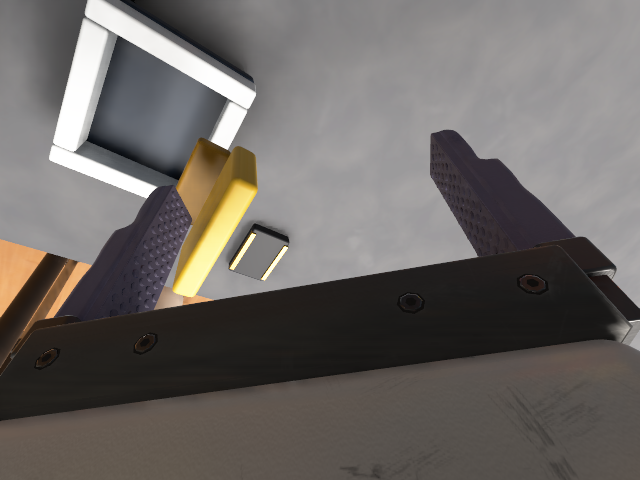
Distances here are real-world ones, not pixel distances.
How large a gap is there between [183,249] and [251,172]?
0.07 metres

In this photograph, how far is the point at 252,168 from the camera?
15.2 centimetres

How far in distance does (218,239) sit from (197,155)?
0.05 metres

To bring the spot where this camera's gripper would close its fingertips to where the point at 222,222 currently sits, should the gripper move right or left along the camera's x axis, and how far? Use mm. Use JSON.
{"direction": "left", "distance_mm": 35}

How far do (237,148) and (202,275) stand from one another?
0.06m

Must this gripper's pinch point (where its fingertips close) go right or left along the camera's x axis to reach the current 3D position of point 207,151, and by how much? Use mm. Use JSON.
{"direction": "left", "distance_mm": 50}

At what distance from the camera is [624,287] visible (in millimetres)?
490

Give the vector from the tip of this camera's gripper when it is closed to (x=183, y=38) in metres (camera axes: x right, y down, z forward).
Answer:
(-0.074, -0.094, 0.054)

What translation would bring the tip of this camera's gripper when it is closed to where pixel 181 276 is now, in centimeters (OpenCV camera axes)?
(-5.8, 4.4, 1.2)

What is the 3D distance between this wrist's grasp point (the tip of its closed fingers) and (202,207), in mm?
63

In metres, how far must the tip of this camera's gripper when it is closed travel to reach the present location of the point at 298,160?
0.14

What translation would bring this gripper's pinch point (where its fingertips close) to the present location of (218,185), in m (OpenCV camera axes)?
(-0.040, 0.001, 0.010)

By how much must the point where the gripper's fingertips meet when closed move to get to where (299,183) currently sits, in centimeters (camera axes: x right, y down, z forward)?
(-1.0, -2.3, 14.9)

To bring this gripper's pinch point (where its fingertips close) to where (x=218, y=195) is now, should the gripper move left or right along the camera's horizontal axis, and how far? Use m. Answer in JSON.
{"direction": "left", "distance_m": 0.037}

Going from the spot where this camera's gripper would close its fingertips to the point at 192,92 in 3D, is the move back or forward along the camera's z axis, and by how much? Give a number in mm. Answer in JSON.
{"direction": "forward", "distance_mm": 70}

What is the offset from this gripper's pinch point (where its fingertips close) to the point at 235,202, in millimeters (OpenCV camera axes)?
(-28, 11, -8)

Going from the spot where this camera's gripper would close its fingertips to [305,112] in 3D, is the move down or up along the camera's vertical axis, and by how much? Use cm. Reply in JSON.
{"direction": "up", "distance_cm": 7.2}

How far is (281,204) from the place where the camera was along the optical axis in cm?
30.9

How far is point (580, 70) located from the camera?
28.0 cm

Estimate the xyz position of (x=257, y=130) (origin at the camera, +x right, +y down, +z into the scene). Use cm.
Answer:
(-4.9, -8.5, 26.5)
